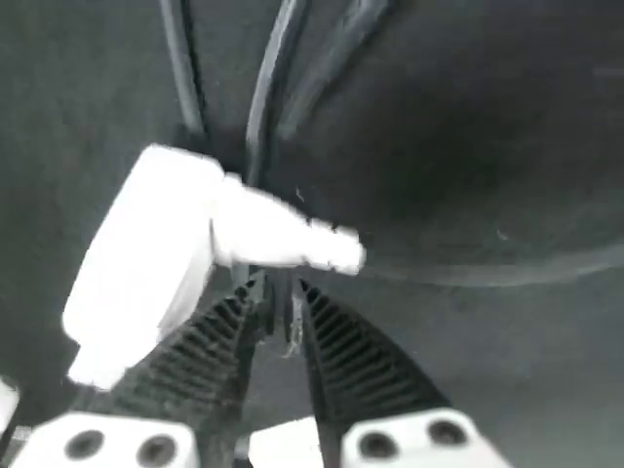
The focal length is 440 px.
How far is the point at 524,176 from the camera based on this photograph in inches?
4.88

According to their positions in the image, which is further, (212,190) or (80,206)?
(80,206)

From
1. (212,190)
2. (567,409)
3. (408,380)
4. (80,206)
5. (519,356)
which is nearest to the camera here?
(408,380)

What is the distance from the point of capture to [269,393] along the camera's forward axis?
21.4 centimetres

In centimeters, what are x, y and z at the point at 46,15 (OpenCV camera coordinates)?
(-5.5, -4.5, 9.4)

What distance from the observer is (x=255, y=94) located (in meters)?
0.107

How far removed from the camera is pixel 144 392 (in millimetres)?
86

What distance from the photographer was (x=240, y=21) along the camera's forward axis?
0.095 m

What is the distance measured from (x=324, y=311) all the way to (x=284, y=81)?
0.189ft

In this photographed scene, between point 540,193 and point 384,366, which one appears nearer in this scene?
point 384,366

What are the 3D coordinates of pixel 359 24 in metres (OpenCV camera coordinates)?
(0.011, -0.043, 0.095)

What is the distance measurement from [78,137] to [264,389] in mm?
143

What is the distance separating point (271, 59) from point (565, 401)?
0.216 metres

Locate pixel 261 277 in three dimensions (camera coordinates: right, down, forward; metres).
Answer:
(-0.013, 0.014, 0.126)

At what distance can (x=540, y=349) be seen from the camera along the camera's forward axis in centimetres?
18.5

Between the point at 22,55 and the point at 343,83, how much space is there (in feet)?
0.240

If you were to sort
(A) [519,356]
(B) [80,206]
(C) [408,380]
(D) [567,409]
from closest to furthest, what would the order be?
(C) [408,380] → (B) [80,206] → (A) [519,356] → (D) [567,409]

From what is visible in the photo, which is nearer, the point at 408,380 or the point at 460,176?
the point at 408,380

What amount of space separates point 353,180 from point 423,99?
29 mm

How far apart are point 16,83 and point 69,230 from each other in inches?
1.93

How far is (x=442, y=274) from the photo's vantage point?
153mm

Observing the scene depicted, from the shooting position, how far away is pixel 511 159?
0.392 feet

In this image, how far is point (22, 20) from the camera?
95 mm
